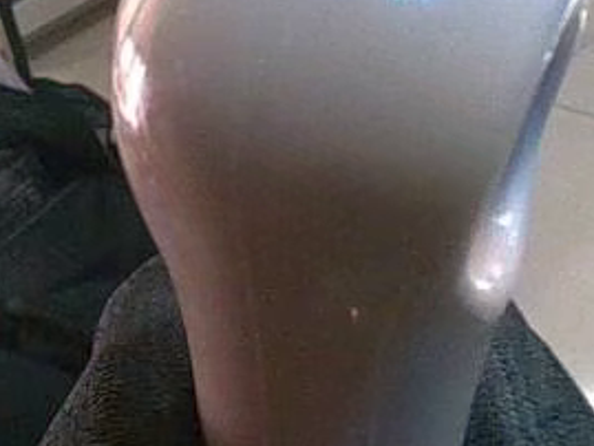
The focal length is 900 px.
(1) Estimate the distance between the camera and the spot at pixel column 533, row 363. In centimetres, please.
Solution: about 7.5 cm
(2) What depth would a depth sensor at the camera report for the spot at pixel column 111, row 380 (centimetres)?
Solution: about 6.9 cm
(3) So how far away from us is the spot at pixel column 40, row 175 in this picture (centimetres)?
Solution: about 91.2 cm
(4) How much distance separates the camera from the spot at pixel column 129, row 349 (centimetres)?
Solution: about 6.9 cm
